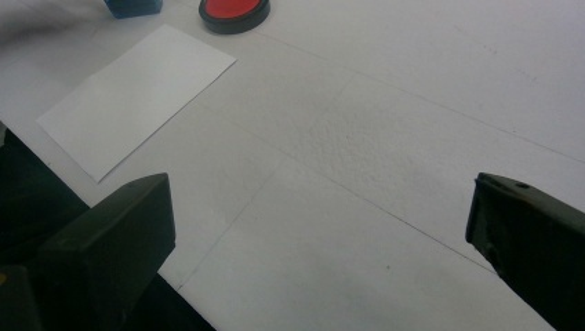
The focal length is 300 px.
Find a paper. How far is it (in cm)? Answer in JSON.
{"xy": [120, 105], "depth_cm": 25.1}
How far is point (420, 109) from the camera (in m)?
0.214
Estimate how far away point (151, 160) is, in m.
0.220
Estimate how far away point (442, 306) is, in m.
0.152
